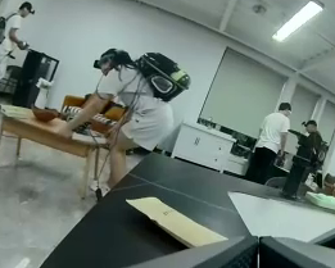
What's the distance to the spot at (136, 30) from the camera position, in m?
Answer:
3.81 m
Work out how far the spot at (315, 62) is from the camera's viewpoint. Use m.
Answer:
2.73 m
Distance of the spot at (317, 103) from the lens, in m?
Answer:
3.49 m
